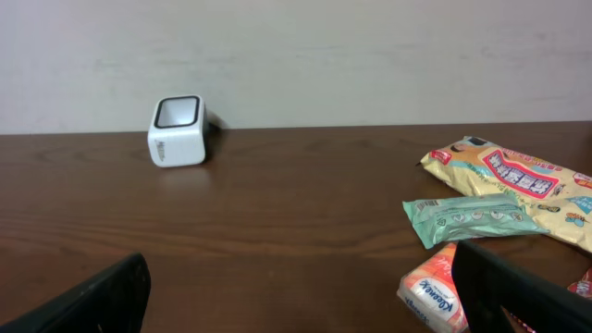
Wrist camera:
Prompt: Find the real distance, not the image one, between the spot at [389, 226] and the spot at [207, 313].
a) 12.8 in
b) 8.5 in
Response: b

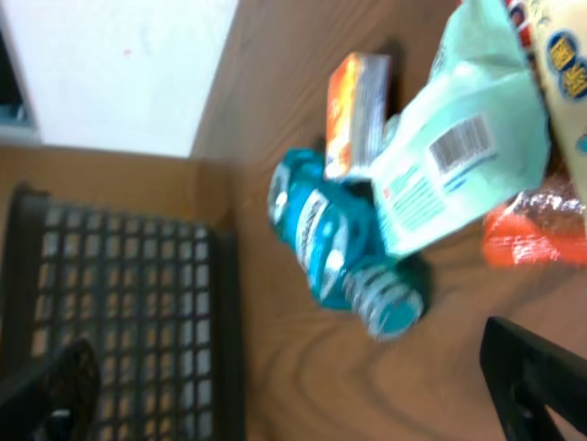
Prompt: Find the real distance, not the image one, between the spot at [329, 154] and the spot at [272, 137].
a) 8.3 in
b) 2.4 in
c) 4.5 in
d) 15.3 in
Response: a

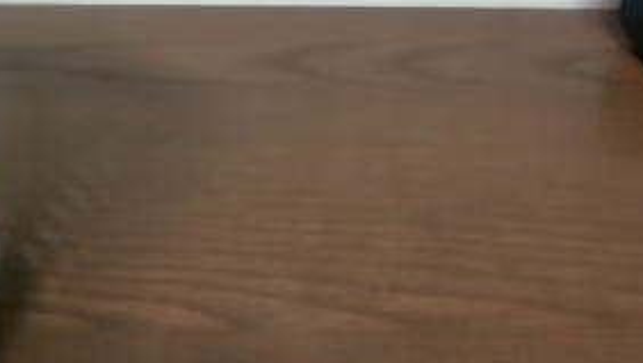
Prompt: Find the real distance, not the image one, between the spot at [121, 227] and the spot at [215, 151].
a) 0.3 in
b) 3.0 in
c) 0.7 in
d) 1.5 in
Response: b

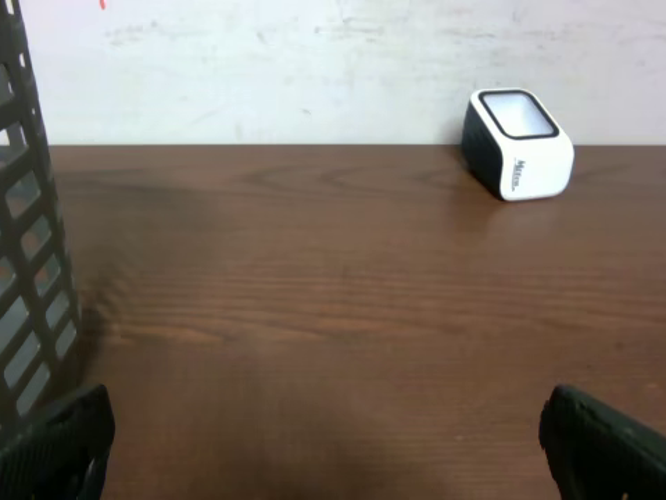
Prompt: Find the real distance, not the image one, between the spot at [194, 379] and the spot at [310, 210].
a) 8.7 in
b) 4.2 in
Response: a

